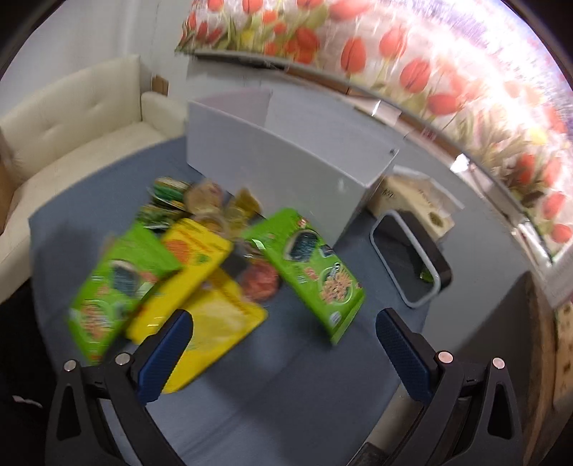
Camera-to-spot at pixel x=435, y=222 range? 10.9 inches, roughly.
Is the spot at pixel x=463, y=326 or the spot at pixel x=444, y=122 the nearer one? That's the spot at pixel x=444, y=122.
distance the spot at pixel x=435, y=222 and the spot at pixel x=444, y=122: roughly 10.3 inches
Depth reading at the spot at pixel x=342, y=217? That's 8.9 inches.
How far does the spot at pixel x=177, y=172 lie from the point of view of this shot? About 12.7 inches from the camera.
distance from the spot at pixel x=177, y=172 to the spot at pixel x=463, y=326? Close to 33.6 inches.
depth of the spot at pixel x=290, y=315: Depth: 8.9 inches.
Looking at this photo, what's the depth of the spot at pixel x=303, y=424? Approximately 6.2 inches.
